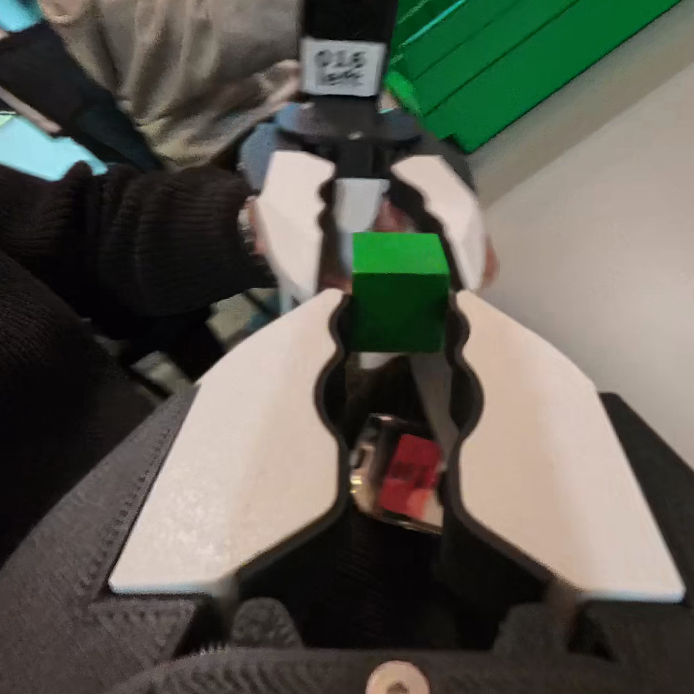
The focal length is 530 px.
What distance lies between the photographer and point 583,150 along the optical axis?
33.3 cm

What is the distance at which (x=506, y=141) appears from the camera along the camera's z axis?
405mm

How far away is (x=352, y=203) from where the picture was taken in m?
0.280

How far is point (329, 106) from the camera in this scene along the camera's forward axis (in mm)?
272

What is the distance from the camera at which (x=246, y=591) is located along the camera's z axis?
6.7 cm

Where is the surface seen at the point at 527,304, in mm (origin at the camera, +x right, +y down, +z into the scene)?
(101, -25, 280)

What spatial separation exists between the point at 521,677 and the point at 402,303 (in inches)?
3.77

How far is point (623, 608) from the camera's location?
0.061 metres

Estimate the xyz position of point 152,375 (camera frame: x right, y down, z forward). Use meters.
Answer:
(-0.176, 0.023, 0.528)

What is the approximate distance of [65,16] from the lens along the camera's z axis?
36.48 inches

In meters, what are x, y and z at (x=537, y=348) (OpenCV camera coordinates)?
(0.039, 0.000, 0.104)

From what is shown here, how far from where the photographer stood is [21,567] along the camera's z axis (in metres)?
0.071

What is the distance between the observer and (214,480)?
80mm
